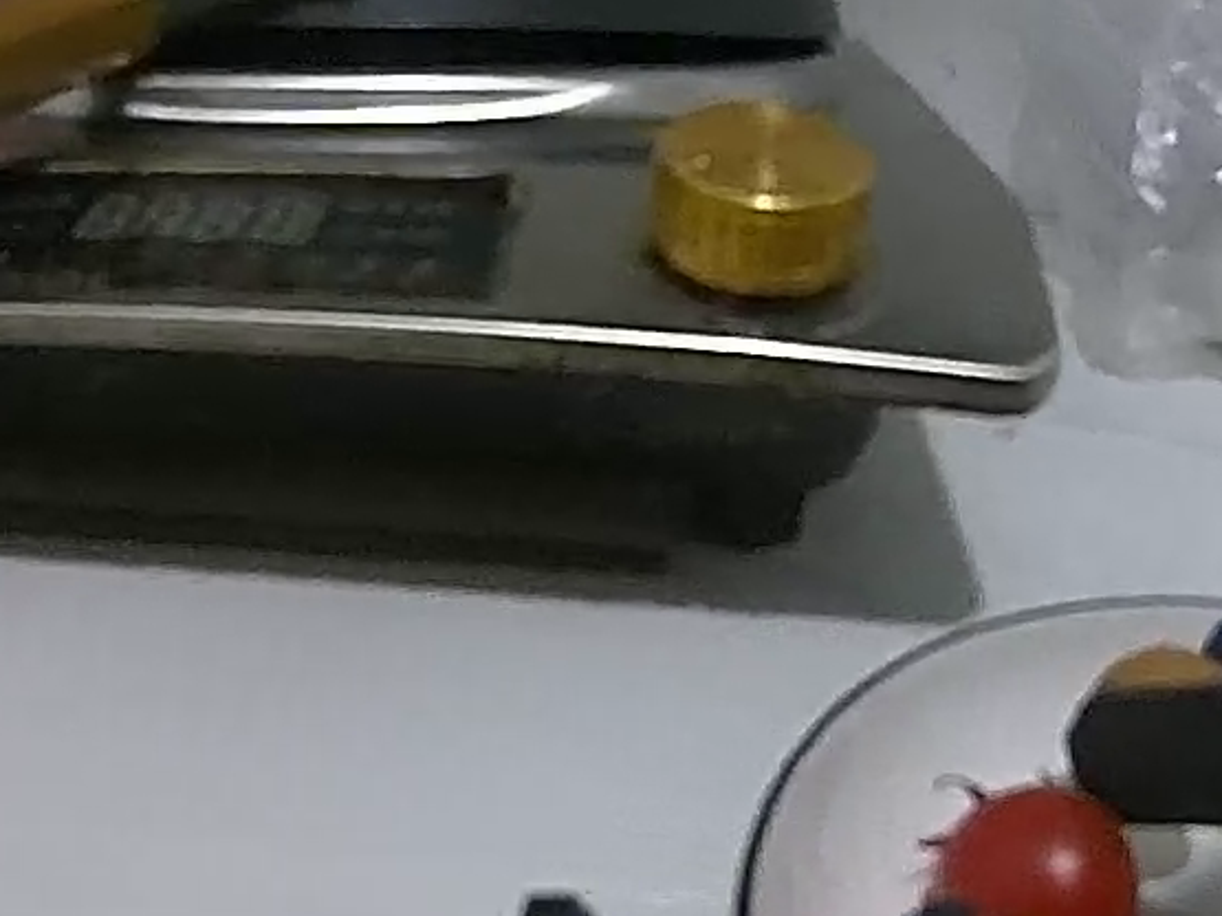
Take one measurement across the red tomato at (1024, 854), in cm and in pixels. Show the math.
True size ≈ 2.6 cm
Endpoints: (951, 832), (1139, 890)
Apparent size = √((1139 - 951)² + (890 - 832)²) = 197 px
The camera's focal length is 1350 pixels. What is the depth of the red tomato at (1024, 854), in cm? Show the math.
Distance = focal length × true size / apparent size = 1350 × 2.6 / 197 = 17.8 cm
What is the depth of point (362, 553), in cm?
27.7
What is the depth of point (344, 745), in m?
0.22
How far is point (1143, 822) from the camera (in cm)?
17.0
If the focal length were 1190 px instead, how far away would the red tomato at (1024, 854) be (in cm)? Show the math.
Distance = focal length × true size / apparent size = 1190 × 2.6 / 197 = 15.7 cm
